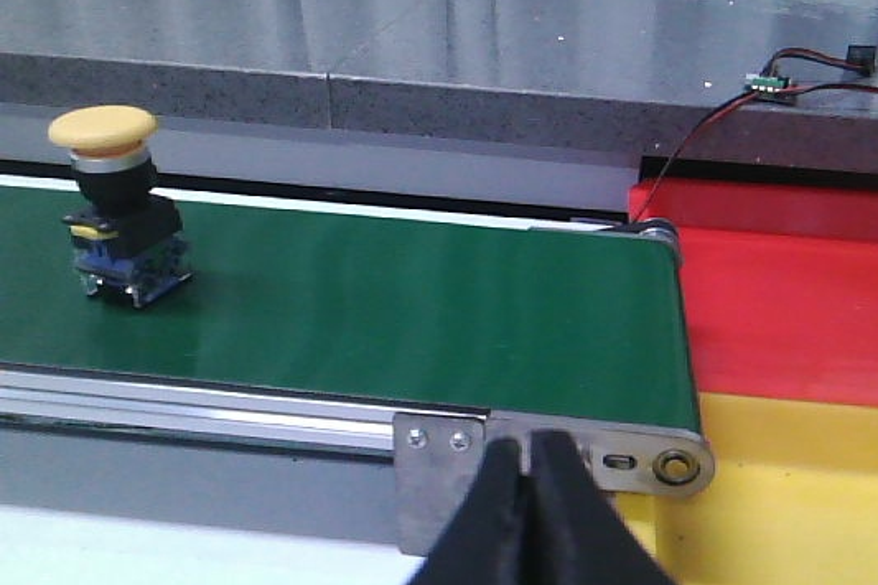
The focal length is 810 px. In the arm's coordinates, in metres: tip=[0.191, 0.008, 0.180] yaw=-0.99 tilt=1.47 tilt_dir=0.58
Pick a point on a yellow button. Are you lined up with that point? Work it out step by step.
Yellow button: pixel (107, 131)
Where the gripper would land if it went straight down: below the image
Error right in the image: about -0.159 m
Error up in the image: about 0.210 m
Image right, in the arm's axes = (cos(yaw), sin(yaw)) = (cos(-0.99), sin(-0.99)) = (0.549, -0.836)
Image up, in the arm's axes = (-sin(yaw), cos(yaw)) = (0.836, 0.549)
Move = error right * image right + error up * image up = -0.159 * (0.549, -0.836) + 0.210 * (0.836, 0.549) = (0.088, 0.248) m
New position = tip + move = (0.191, 0.008) + (0.088, 0.248) = (0.279, 0.256) m
Distance to move = sqrt(0.088^2 + 0.248^2) = 0.263 m
Lined up (within 0.02 m)? 0.263 >= 0.02, so no
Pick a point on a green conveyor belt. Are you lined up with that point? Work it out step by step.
Green conveyor belt: pixel (551, 322)
Where the gripper would land if it went straight down: below the image
Error right in the image: about 0.011 m
Error up in the image: about 0.209 m
Image right, in the arm's axes = (cos(yaw), sin(yaw)) = (cos(-0.99), sin(-0.99)) = (0.549, -0.836)
Image up, in the arm's axes = (-sin(yaw), cos(yaw)) = (0.836, 0.549)
Move = error right * image right + error up * image up = 0.011 * (0.549, -0.836) + 0.209 * (0.836, 0.549) = (0.181, 0.106) m
New position = tip + move = (0.191, 0.008) + (0.181, 0.106) = (0.372, 0.114) m
Distance to move = sqrt(0.181^2 + 0.106^2) = 0.210 m
Lined up (within 0.02 m)? 0.210 >= 0.02, so no
